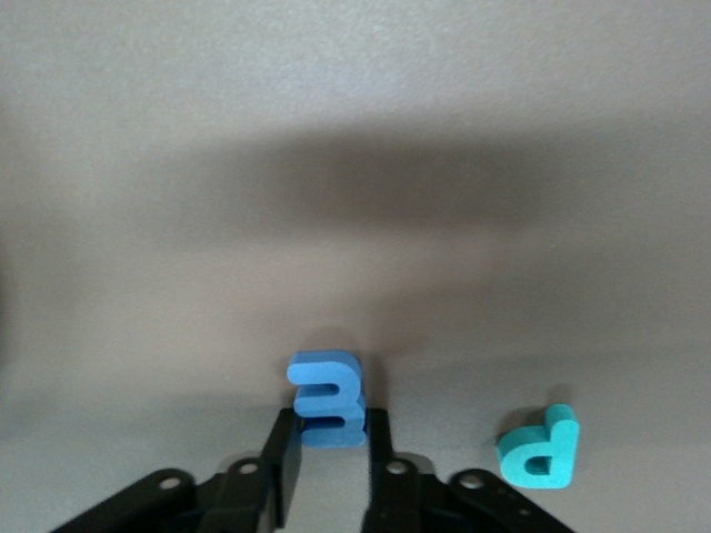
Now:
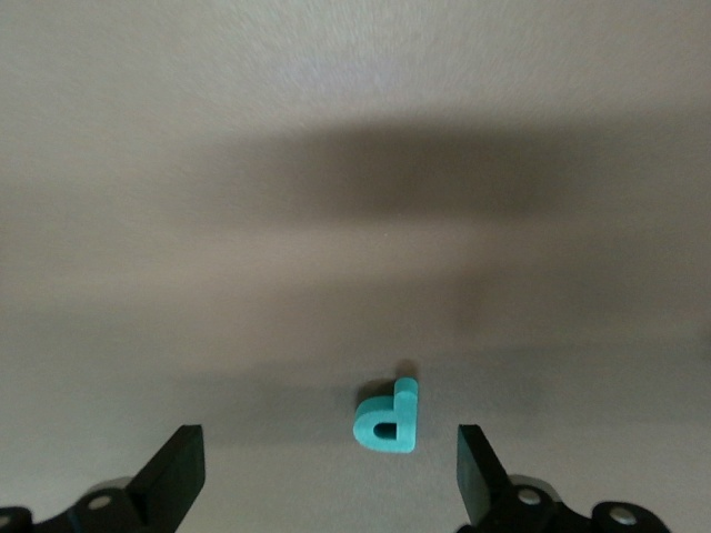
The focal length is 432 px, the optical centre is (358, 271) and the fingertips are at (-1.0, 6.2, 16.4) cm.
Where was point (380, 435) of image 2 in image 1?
[531, 470]
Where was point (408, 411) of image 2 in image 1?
[566, 442]
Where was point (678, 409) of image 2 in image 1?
out of view
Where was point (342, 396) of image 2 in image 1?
[482, 428]
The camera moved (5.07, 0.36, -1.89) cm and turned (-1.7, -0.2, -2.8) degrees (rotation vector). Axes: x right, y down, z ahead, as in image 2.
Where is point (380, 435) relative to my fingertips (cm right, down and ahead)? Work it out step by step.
Same point in image 1: (531, 470)
Lens distortion: small
With the camera's turn undone = (531, 470) rotated by (1.7, 0.2, 2.8) degrees = (521, 463)
Parallax in x = 521 - 380 = 141 px
Pixels from centre = 521 - 358 = 163 px
Depth = (focal length · move right - pixels from centre · move ahead) / parallax = (432 · 5.07 - 163 · (-1.89)) / 141 = (2190.24 - (-308.07)) / 141 = 2498.31 / 141 = 17.7 cm
Right of the camera = (x - centre x) · depth / focal length = (380 - 358) · 17.7 / 432 = 0.9 cm
Down from the camera = (y - centre y) · depth / focal length = (435 - 271) · 17.7 / 432 = 6.7 cm
Offset = (right, down, depth) - fingertips = (0.9, 6.7, 17.7) - (-1.0, 6.2, 16.4) = (1.9, 0.5, 1.3) cm
Between the fingers? maybe
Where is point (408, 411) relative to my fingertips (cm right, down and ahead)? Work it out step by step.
Same point in image 1: (566, 442)
Lens distortion: small
With the camera's turn undone = (566, 442) rotated by (1.7, 0.2, 2.8) degrees = (557, 437)
Parallax in x = 557 - 408 = 149 px
Pixels from centre = 557 - 358 = 199 px
Depth = (focal length · move right - pixels from centre · move ahead) / parallax = (432 · 5.07 - 199 · (-1.89)) / 149 = (2190.24 - (-376.11)) / 149 = 2566.35 / 149 = 17.2 cm
Right of the camera = (x - centre x) · depth / focal length = (408 - 358) · 17.2 / 432 = 2.0 cm
Down from the camera = (y - centre y) · depth / focal length = (411 - 271) · 17.2 / 432 = 5.6 cm
Offset = (right, down, depth) - fingertips = (2.0, 5.6, 17.2) - (-1.0, 6.2, 16.4) = (3.0, -0.6, 0.8) cm
Between the fingers? maybe
